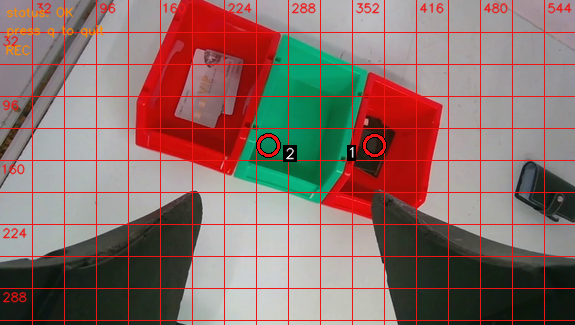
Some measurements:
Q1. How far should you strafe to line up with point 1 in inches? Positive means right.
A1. 5.3

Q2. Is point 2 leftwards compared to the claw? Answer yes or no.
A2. Yes.

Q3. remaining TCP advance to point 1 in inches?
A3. 9.0

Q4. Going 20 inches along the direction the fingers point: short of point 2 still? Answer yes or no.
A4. No.

